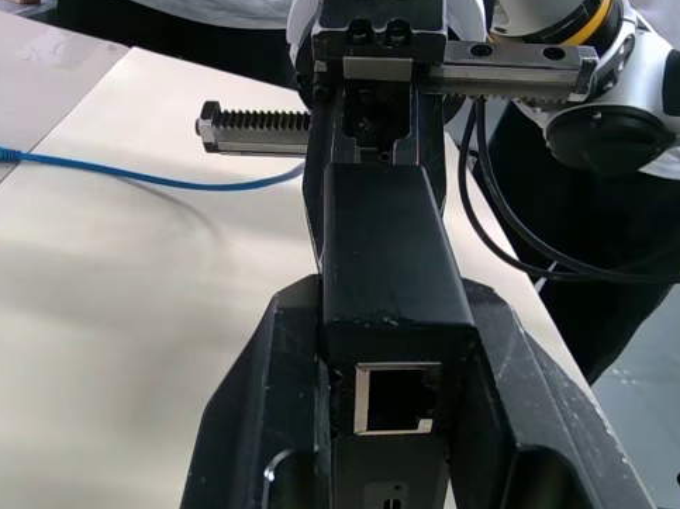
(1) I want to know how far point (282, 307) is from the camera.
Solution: About 74 mm
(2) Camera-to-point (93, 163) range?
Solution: About 400 mm
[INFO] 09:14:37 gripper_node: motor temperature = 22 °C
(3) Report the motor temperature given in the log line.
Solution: The motor temperature is 22 °C.
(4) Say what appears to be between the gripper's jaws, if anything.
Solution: A black block-shaped part with a square socket
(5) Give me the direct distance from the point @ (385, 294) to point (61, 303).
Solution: About 263 mm
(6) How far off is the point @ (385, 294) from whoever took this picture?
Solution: About 70 mm
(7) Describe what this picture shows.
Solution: A black gripper is seen from above over a pale tabletop, with a black part with a square socket between its jaws, a blue cable to the left and part of a white robot arm at the top right.
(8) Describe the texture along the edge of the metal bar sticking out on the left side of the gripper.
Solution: A row of ridged teeth
